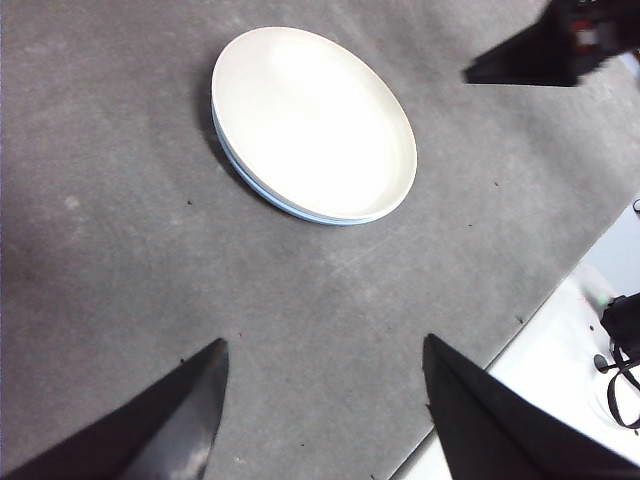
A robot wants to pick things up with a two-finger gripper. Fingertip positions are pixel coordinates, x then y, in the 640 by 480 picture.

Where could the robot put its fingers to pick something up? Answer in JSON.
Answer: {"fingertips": [[321, 180], [350, 235]]}

